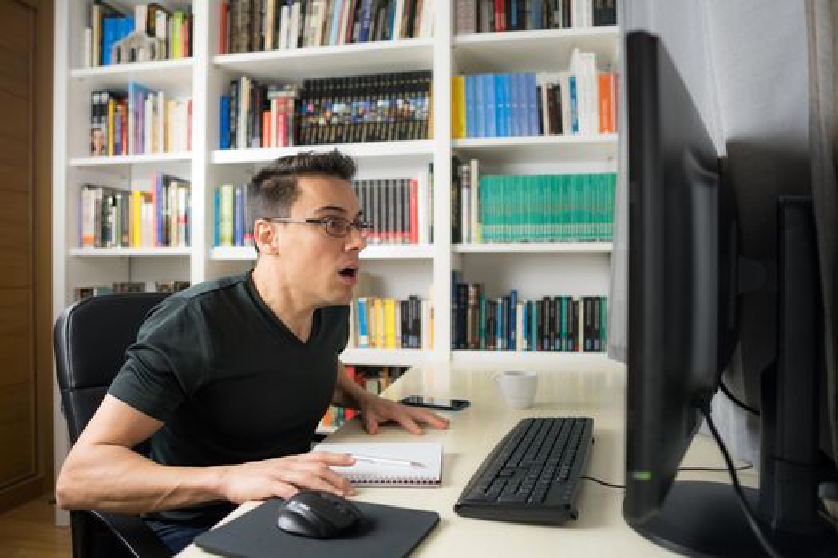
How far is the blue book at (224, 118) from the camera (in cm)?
253.9
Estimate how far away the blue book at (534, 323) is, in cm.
227.5
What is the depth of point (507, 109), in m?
2.283
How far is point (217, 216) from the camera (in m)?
2.525
